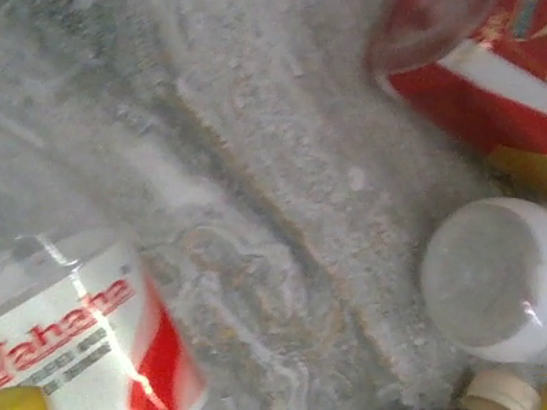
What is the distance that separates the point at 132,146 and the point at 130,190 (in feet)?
0.049

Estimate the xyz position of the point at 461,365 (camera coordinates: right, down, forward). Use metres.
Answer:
(0.092, 0.078, 0.269)

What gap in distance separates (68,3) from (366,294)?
161 millimetres

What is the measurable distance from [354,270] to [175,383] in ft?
0.383

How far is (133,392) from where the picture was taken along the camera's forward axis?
128 millimetres

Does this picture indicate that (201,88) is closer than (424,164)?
Yes

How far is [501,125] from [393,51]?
0.051 m

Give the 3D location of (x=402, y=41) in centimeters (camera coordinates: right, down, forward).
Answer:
(5.1, -6.4, 21.7)

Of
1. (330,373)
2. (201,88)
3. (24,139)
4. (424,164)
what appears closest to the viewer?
(24,139)

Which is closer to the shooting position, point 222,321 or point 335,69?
point 222,321

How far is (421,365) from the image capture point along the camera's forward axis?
25.6 cm

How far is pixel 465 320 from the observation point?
8.63 inches

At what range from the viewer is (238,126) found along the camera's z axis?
211 mm

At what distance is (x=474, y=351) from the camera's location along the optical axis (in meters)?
0.218

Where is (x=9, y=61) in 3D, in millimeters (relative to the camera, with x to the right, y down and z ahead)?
(-82, -45, 173)

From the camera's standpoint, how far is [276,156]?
0.717 feet

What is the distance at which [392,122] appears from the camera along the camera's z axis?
9.72 inches

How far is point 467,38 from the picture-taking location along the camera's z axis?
0.187 meters

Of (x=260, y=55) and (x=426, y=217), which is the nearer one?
(x=260, y=55)

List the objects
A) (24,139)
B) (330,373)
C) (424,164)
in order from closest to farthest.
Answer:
(24,139) < (330,373) < (424,164)

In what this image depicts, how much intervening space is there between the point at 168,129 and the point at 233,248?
0.164 feet

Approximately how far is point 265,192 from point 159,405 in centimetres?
10.2

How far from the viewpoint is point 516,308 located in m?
0.201
